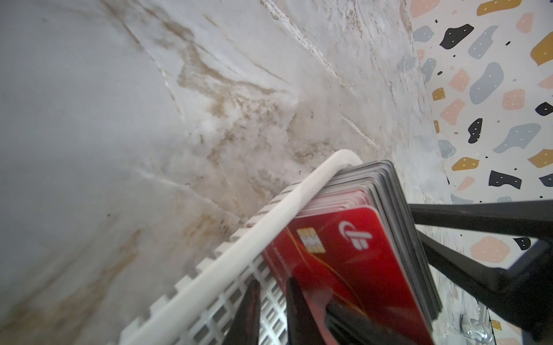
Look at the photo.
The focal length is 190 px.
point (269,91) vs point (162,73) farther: Point (269,91)
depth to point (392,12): 0.279 metres
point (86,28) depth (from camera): 0.070 metres
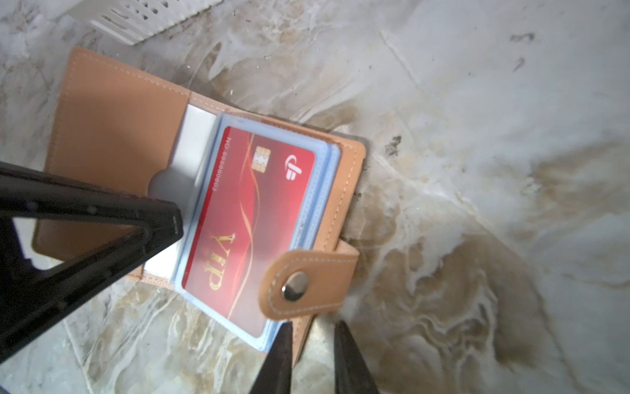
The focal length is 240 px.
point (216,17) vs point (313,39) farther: Point (216,17)
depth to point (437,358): 0.092 metres
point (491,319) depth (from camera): 0.087 metres
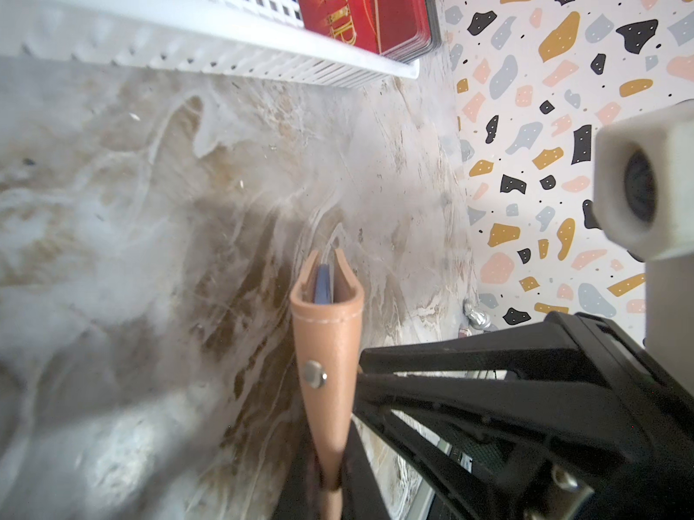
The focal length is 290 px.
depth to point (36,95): 0.067 metres
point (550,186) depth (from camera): 0.512 metres
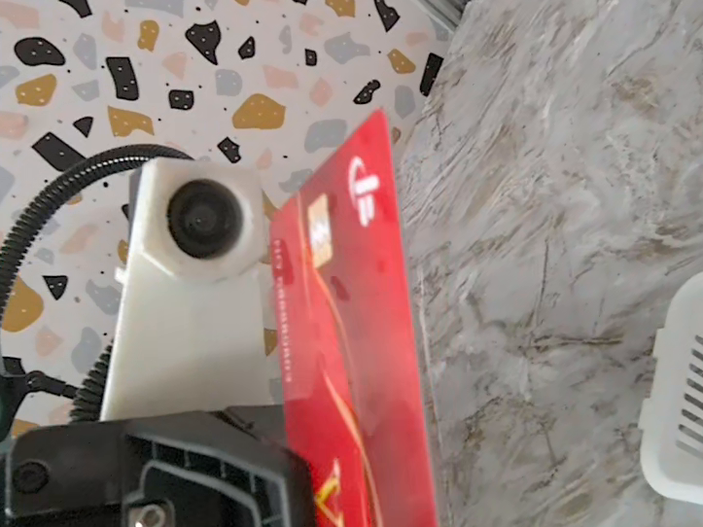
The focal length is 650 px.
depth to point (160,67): 0.767 metres
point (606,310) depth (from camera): 0.402 metres
